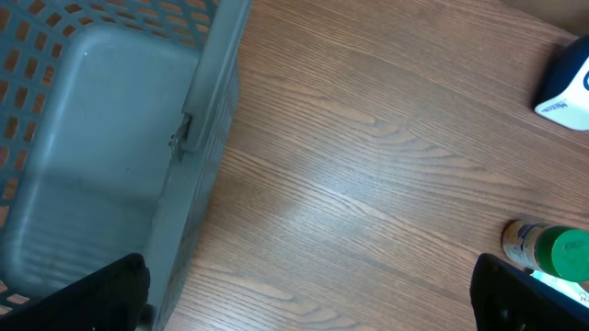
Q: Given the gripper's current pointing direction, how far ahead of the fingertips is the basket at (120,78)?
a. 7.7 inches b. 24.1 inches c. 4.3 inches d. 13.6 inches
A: d. 13.6 inches
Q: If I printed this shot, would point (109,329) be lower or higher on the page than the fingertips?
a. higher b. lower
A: b. lower
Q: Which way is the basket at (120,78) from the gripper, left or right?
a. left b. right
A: a. left
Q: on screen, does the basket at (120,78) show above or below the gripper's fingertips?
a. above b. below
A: a. above
